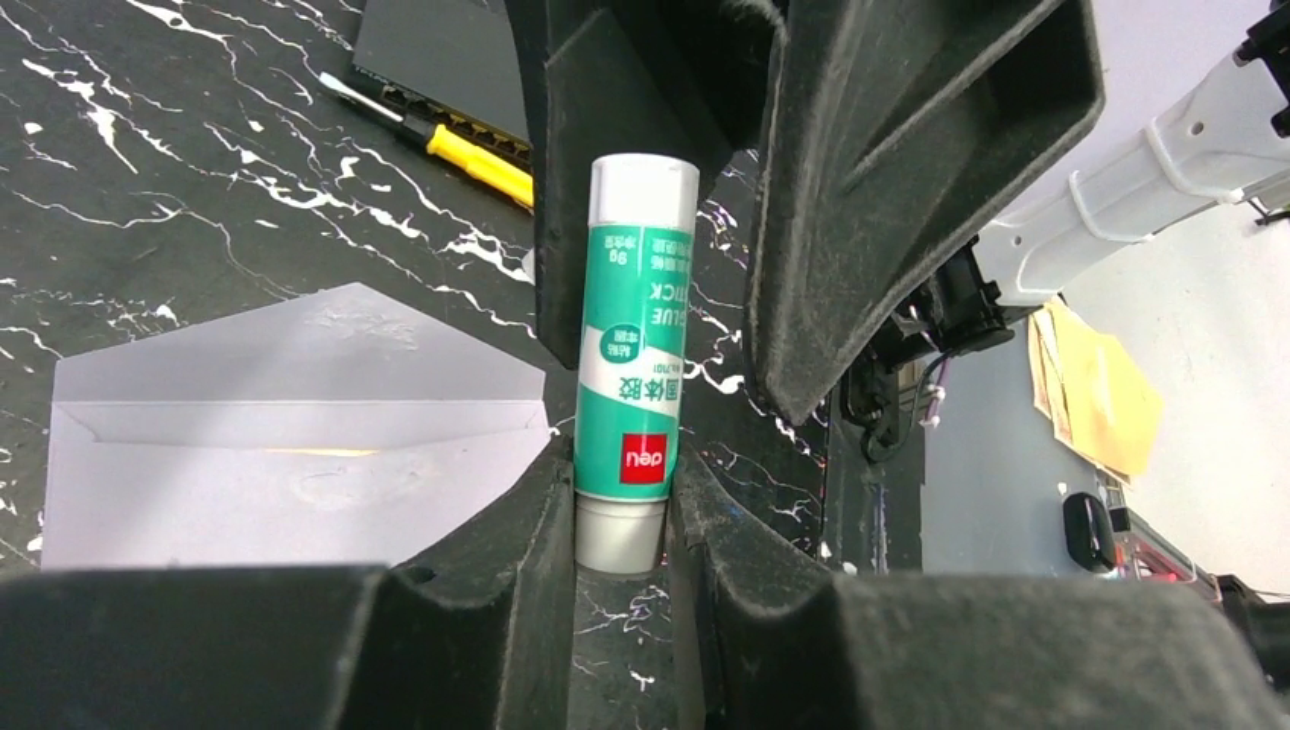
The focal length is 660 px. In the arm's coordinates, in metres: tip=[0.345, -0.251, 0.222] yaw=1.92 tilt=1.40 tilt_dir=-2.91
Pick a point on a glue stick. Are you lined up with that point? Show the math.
Glue stick: at (642, 183)
Where the gripper would land if it went straight down: (622, 449)
Error right in the picture ≈ -0.030 m (as if seen from straight overhead; perspective puts the point's pixel right of the landing spot)
Error up in the picture ≈ 0.026 m
Picture right, in the arm's axes = (cos(yaw), sin(yaw)) = (cos(1.92), sin(1.92)) = (-0.342, 0.940)
Picture up, in the arm's axes = (-sin(yaw), cos(yaw)) = (-0.940, -0.342)
Move = error right * picture right + error up * picture up = -0.030 * (-0.342, 0.940) + 0.026 * (-0.940, -0.342) = (-0.014, -0.037) m
New position = tip + move = (0.345, -0.251) + (-0.014, -0.037) = (0.331, -0.288) m
Distance to move = sqrt((-0.014)^2 + (-0.037)^2) = 0.040 m
Lined up (within 0.02 m)? 0.040 >= 0.02, so no
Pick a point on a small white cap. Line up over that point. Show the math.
Small white cap: at (615, 525)
Where the gripper would land if it went straight down: (622, 449)
Error right in the picture ≈ -0.015 m
Error up in the picture ≈ -0.023 m
Picture right, in the arm's axes = (cos(yaw), sin(yaw)) = (cos(1.92), sin(1.92)) = (-0.342, 0.940)
Picture up, in the arm's axes = (-sin(yaw), cos(yaw)) = (-0.940, -0.342)
Move = error right * picture right + error up * picture up = -0.015 * (-0.342, 0.940) + (-0.023) * (-0.940, -0.342) = (0.027, -0.006) m
New position = tip + move = (0.345, -0.251) + (0.027, -0.006) = (0.372, -0.257) m
Distance to move = sqrt(0.027^2 + (-0.006)^2) = 0.028 m
Lined up to begin with (within 0.02 m)? 0.028 >= 0.02, so no
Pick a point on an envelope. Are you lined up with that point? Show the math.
Envelope: at (292, 434)
Where the gripper would land if it went straight down: (622, 449)
Error right in the picture ≈ -0.045 m
Error up in the picture ≈ 0.060 m
Picture right, in the arm's axes = (cos(yaw), sin(yaw)) = (cos(1.92), sin(1.92)) = (-0.342, 0.940)
Picture up, in the arm's axes = (-sin(yaw), cos(yaw)) = (-0.940, -0.342)
Move = error right * picture right + error up * picture up = -0.045 * (-0.342, 0.940) + 0.060 * (-0.940, -0.342) = (-0.041, -0.063) m
New position = tip + move = (0.345, -0.251) + (-0.041, -0.063) = (0.304, -0.314) m
Distance to move = sqrt((-0.041)^2 + (-0.063)^2) = 0.075 m
Lined up (within 0.02 m)? 0.075 >= 0.02, so no
